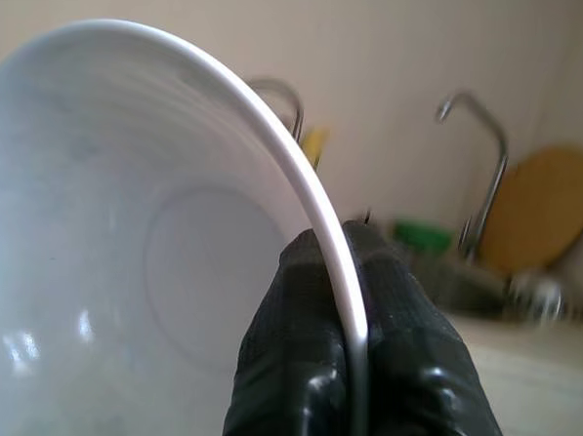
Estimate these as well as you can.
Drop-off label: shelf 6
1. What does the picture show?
A black gripper holds the rim of a white bowl in front of a blurry sink area.
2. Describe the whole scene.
A shiny white bowl fills the left side of the view, with its rim pinched between black gripper fingers. Behind it, out of focus, are curved metal faucets, a green item, a round brown board and a pale wall.
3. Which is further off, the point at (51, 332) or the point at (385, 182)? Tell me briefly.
The point at (385, 182) is further away.
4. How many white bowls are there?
There is one white bowl.
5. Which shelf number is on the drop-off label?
Shelf 6
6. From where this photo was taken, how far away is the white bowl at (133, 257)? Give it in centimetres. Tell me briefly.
Its depth is about 13.3 centimeters.
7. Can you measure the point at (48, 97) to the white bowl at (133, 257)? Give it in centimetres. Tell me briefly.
The distance is about 5.5 centimeters.
